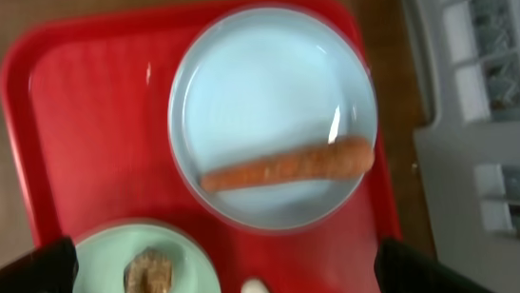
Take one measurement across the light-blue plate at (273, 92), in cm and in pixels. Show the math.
Real size ≈ 18.7 cm
Edge pixels: (234, 219), (309, 15)
Apparent size = √((309 − 234)² + (219 − 15)²) = 217 px
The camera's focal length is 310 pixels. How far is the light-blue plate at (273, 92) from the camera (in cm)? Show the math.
Distance from the camera = focal length × real size ÷ apparent size = 310 × 18.7 ÷ 217 = 26.7 cm
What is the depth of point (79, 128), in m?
0.24
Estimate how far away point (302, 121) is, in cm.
28.0
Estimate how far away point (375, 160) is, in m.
0.29
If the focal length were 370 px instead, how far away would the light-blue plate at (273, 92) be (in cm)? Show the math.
Distance from the camera = focal length × real size ÷ apparent size = 370 × 18.7 ÷ 217 = 31.9 cm
